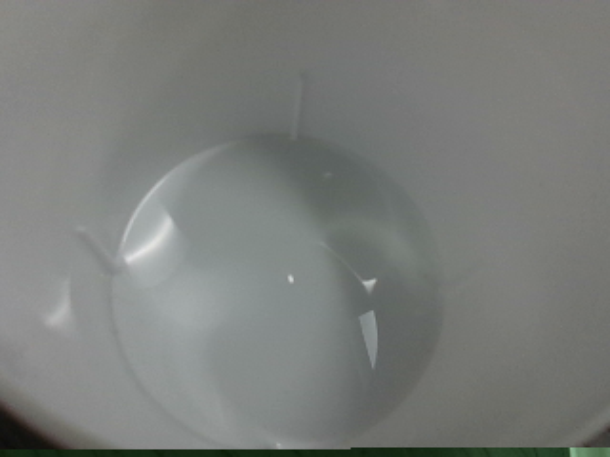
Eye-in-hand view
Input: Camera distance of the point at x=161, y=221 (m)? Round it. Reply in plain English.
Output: Roughly 0.11 m from the viewpoint.
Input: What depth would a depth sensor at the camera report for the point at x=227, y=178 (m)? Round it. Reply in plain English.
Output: Close to 0.12 m.
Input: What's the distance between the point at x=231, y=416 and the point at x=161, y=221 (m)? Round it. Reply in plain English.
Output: The distance is about 0.04 m.
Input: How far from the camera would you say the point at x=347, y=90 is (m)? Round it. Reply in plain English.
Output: Close to 0.11 m.
